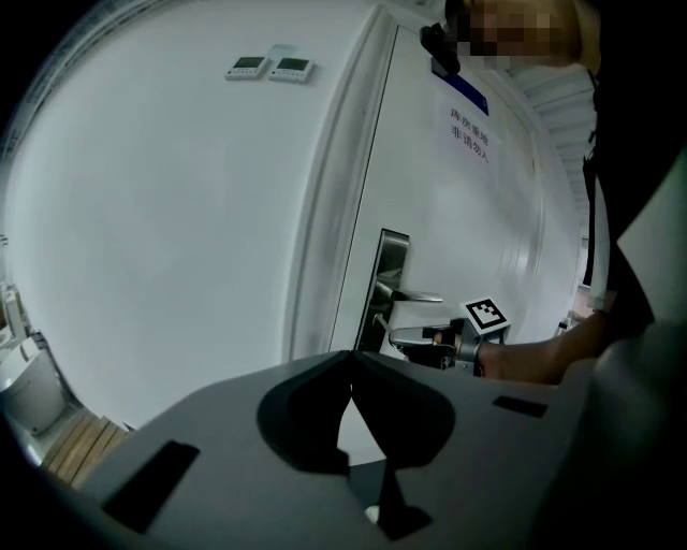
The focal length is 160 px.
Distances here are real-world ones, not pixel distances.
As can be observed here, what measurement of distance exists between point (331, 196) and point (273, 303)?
23.5cm

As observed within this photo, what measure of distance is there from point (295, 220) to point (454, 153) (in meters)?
0.468

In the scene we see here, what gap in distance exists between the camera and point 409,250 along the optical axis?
36.5cm

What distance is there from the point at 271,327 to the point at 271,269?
0.401ft

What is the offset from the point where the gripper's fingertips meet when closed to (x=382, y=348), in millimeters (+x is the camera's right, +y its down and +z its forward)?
(89, 147, 292)

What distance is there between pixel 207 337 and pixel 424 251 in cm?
54.9

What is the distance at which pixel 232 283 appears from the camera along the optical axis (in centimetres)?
27.9

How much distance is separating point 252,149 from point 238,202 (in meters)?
0.109

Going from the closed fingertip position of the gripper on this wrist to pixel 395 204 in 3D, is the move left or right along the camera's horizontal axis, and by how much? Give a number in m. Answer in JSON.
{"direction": "right", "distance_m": 0.101}

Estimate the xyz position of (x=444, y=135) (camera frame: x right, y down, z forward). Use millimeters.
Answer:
(273, -382, 325)

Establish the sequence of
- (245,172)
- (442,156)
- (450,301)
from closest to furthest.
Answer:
(245,172) → (442,156) → (450,301)

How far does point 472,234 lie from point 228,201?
0.621 meters

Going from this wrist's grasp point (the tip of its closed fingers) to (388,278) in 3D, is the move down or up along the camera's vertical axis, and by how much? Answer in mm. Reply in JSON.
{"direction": "up", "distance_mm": 42}

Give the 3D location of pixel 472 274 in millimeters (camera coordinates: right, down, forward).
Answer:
(399, 3, 435)

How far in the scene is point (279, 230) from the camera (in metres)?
0.283

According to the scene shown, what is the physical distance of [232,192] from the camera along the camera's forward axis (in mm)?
250

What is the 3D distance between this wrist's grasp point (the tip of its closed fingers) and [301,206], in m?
0.248

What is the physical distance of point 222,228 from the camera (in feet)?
0.844

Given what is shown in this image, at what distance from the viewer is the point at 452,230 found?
38.4 cm

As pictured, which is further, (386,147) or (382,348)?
(382,348)

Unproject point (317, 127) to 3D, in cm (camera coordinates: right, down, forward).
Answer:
(-5.8, -29.1, 25.4)

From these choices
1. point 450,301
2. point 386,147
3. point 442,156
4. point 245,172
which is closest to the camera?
point 245,172

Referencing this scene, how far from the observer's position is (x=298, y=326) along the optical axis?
1.026ft

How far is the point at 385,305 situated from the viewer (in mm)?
369

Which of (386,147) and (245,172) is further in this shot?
(386,147)

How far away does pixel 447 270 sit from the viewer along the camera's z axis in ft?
1.327

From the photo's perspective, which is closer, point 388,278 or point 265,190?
point 265,190
